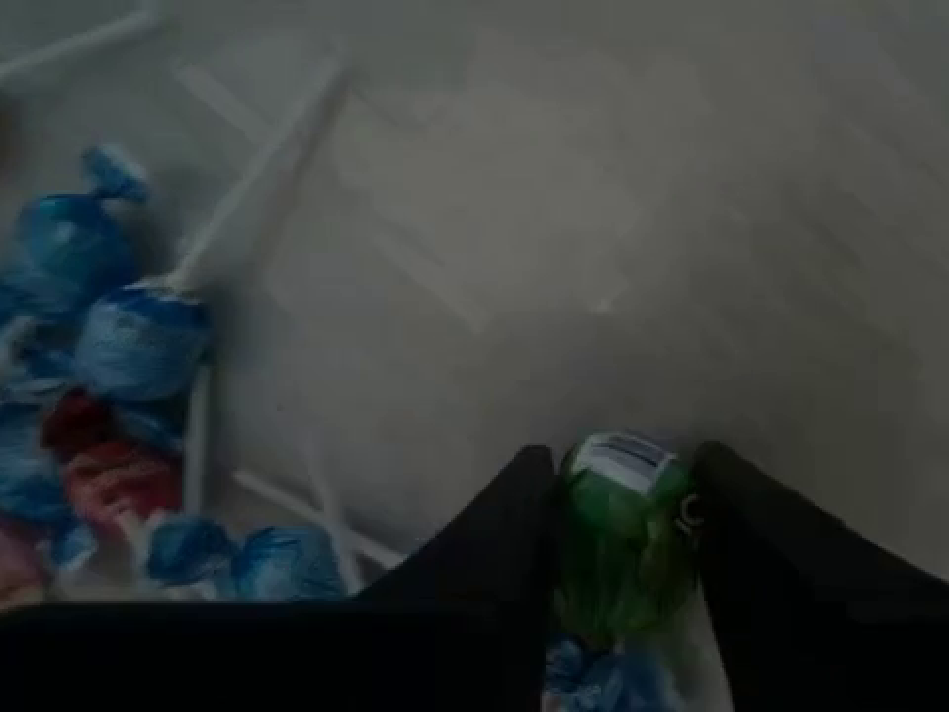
[request] left or right of the gripper, the blue-wrapped lollipop at 72,260? Reply in plain English.
[reply] The side of the gripper that the blue-wrapped lollipop at 72,260 is on is the left.
[request] How far to go forward till I'm level with the blue-wrapped lollipop at 72,260? Reply in plain English.
[reply] The forward distance from the fingertips along the gripper's axis to the blue-wrapped lollipop at 72,260 is 2.7 centimetres.
